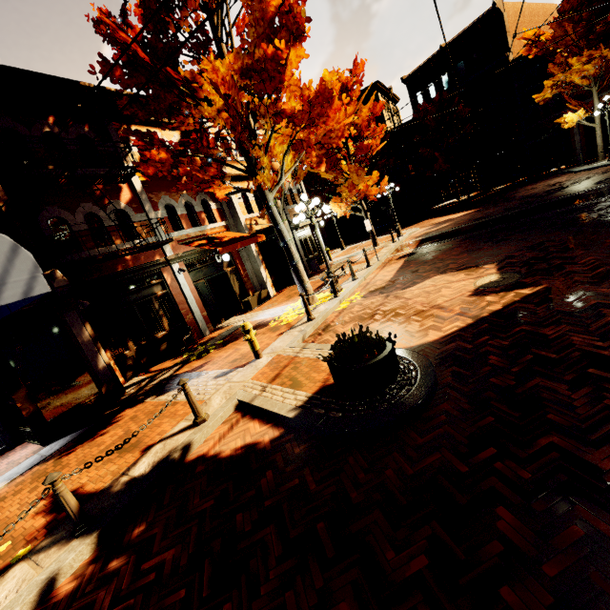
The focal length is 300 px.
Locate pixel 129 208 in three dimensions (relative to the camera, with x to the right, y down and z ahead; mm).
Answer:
(-6257, -3442, 10852)

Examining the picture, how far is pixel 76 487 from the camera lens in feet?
16.2

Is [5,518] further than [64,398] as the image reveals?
No

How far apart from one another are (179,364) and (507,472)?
8.98 metres

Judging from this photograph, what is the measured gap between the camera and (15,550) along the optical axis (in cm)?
400

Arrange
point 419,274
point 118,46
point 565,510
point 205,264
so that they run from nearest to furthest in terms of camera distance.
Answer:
point 565,510 → point 118,46 → point 419,274 → point 205,264

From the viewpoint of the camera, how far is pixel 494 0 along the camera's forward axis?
25.1 metres

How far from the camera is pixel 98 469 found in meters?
5.23

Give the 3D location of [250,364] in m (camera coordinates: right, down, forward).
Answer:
(-1.32, 1.44, 7.37)

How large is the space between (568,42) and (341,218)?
26.0 m

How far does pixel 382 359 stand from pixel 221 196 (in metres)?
8.52

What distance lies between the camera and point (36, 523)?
437 cm

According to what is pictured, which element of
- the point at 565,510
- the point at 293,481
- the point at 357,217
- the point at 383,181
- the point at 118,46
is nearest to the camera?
the point at 565,510

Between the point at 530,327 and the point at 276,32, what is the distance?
7.98 metres

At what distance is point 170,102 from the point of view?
843cm

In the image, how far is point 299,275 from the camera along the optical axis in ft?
35.0

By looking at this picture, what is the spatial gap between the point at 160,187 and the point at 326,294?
7.80 metres

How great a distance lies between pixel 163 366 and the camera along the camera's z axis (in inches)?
402

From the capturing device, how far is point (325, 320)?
9.05 metres

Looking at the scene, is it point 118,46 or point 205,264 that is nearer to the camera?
point 118,46

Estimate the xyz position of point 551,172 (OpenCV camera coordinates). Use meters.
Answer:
(20.26, -10.85, 25.08)

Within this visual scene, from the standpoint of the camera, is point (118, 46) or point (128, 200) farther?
point (128, 200)

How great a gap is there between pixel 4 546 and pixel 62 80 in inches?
472
